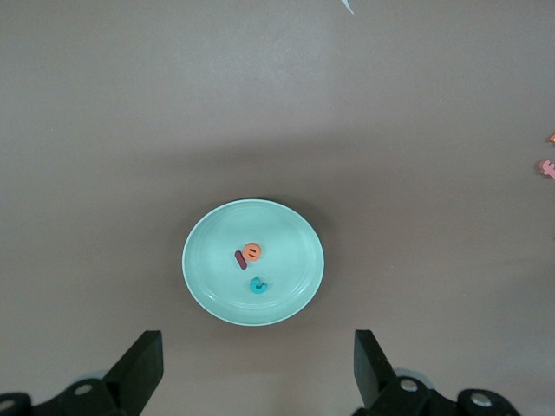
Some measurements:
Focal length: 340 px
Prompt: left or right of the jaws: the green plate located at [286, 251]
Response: Right.

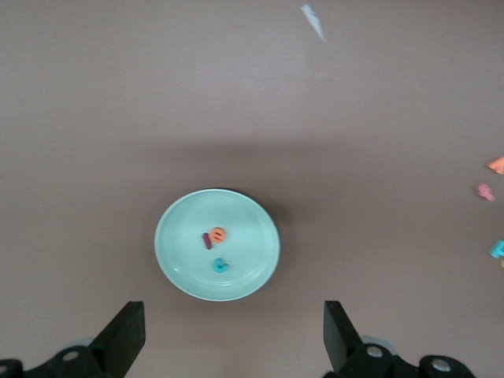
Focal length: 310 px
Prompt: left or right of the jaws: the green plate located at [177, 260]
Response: Left.

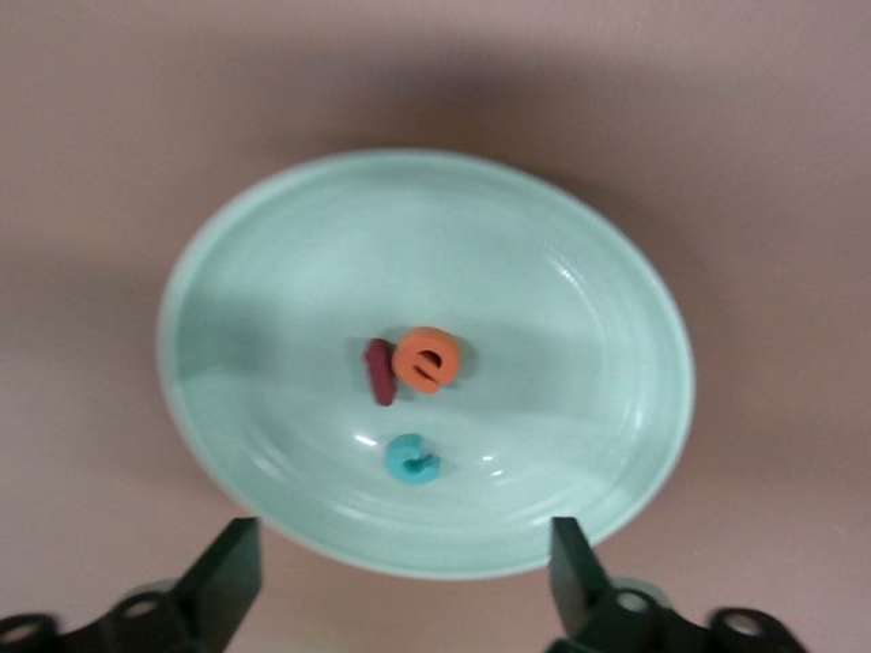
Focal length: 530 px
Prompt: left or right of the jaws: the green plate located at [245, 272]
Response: Left.

